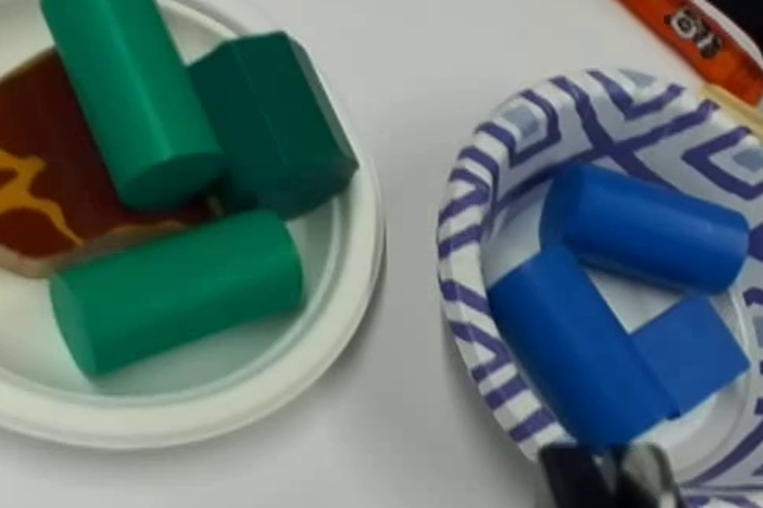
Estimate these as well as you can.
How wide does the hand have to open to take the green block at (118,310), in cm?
2.7 centimeters
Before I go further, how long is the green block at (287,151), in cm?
4.8 centimeters
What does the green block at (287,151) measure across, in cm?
3.1 centimeters
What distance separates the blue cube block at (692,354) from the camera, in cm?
34.6 centimeters
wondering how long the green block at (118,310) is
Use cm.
6.4 centimeters
